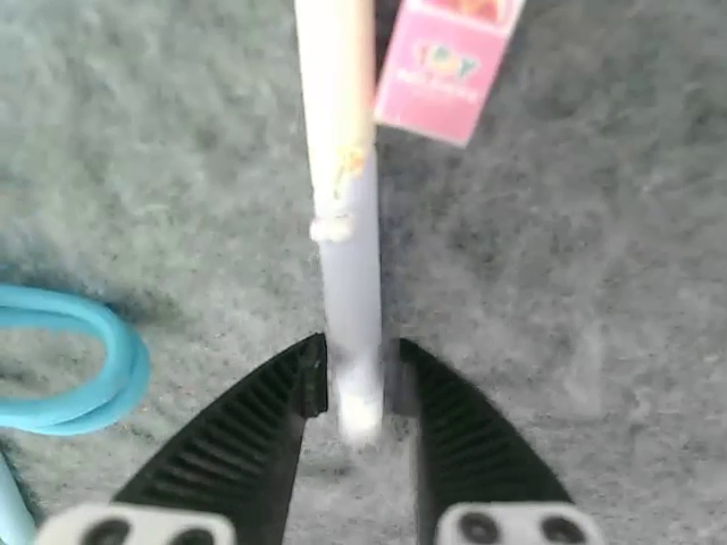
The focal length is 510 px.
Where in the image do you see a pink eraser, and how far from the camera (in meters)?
(450,50), 0.078 meters

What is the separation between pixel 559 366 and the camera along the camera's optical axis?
12.9 centimetres

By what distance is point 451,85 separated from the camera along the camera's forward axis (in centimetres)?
8.1

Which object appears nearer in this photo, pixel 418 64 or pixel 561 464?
pixel 418 64

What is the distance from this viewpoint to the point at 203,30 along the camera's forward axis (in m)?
0.093

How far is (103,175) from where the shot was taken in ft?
0.363

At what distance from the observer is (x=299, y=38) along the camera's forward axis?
9.1 centimetres

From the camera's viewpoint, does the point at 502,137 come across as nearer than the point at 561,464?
Yes

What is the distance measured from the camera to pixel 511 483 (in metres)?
0.084

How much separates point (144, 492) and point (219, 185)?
61mm

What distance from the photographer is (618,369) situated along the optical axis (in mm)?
128

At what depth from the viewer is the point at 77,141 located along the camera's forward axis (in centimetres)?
10.7

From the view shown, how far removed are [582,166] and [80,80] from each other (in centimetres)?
9.9

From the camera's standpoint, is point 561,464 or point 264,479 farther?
point 561,464

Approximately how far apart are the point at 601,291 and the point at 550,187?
2.9 cm

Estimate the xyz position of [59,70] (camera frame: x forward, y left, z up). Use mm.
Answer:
(99, 61, 39)

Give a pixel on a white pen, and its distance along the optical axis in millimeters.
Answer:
(340, 169), 96 millimeters

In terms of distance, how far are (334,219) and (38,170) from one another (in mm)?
66

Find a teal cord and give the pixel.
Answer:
[118, 359]

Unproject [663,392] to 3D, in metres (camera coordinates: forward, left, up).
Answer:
(0.132, -0.074, -0.031)
